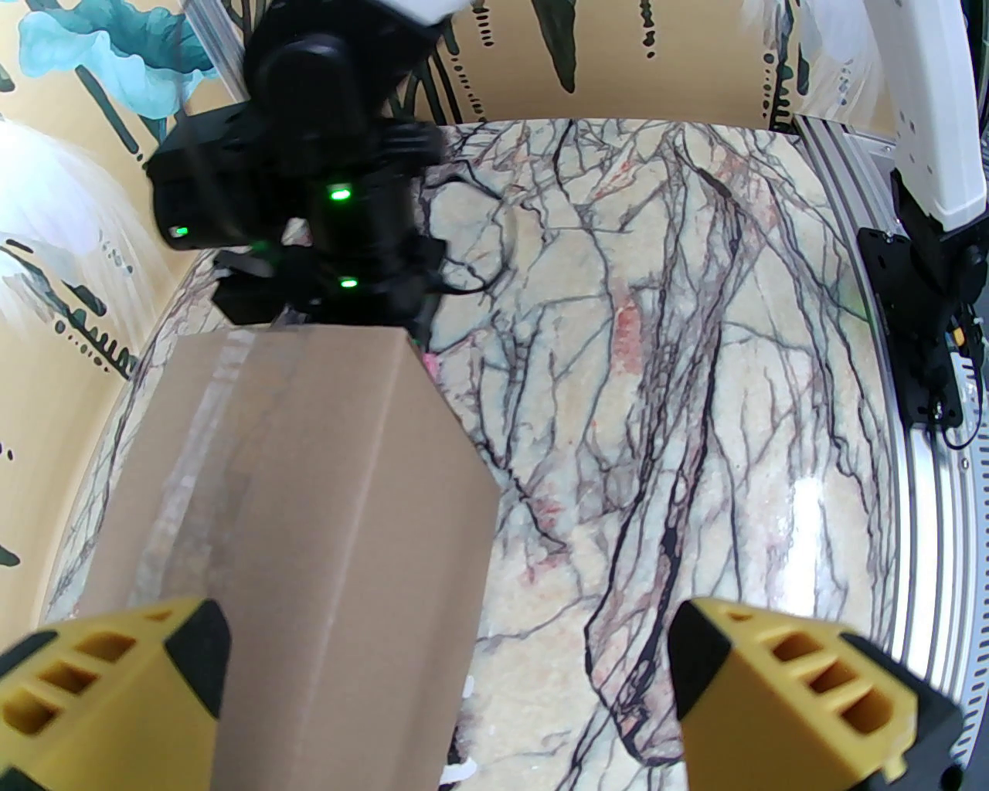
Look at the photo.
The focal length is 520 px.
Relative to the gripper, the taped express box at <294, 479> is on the left.
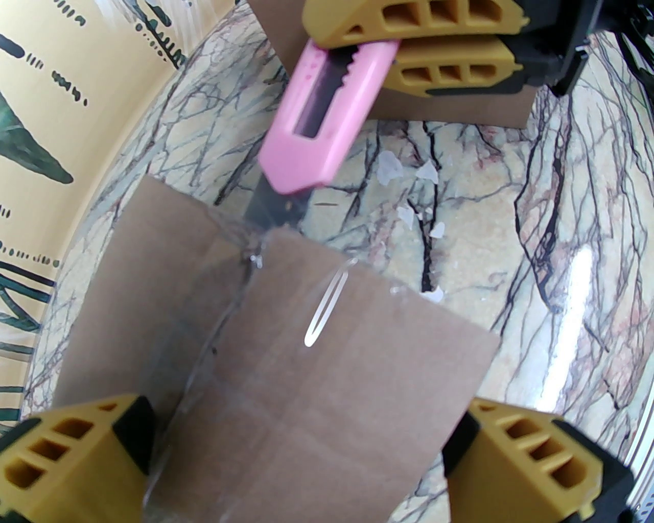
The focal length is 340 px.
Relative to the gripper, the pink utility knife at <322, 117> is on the right.
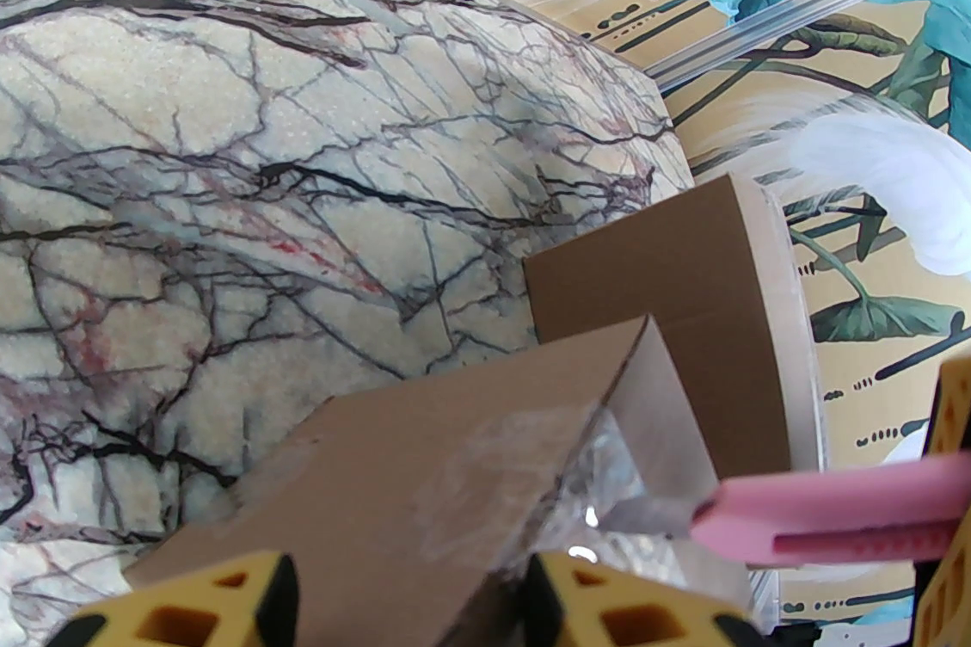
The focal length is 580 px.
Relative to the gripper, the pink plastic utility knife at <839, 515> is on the right.
